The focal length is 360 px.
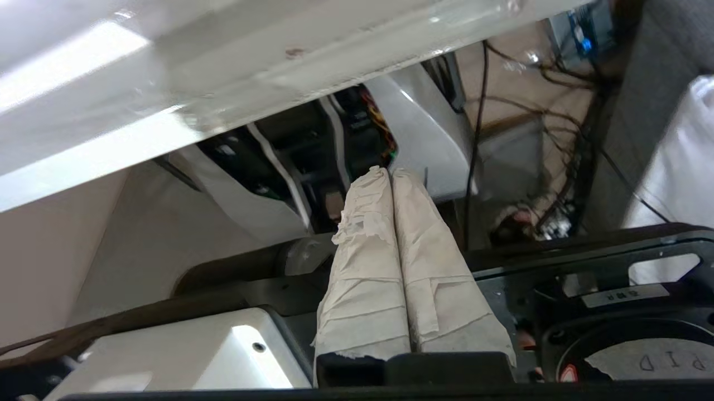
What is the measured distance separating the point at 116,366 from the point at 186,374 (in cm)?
8.1

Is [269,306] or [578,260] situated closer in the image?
[578,260]

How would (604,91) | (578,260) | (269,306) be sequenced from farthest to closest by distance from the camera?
(604,91)
(269,306)
(578,260)

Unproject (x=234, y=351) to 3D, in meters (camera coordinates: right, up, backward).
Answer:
(-0.094, -0.113, -0.268)

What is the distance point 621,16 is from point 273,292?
2.681 feet

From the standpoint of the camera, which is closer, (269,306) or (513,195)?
(269,306)

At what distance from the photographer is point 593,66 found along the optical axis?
2.565 feet

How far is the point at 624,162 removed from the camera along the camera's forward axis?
75.5 cm

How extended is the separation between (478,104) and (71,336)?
876 mm

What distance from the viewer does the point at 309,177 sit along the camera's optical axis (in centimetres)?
69.9

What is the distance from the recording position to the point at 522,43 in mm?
754

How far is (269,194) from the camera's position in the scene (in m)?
0.749

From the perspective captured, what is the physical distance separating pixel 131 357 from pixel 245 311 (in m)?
0.099

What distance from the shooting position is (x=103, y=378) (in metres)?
0.271

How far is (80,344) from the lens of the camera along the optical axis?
32.8cm

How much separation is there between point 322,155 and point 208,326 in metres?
0.439

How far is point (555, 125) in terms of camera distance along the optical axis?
945 mm

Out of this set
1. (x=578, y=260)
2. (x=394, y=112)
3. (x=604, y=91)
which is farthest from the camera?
(x=604, y=91)

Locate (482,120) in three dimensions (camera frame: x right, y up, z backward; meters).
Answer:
(0.318, 0.210, -0.930)

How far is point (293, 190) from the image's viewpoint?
0.711m

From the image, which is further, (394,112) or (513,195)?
(513,195)

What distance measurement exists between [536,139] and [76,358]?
3.364 feet

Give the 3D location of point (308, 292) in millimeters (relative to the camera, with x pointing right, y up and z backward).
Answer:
(-39, -71, -280)
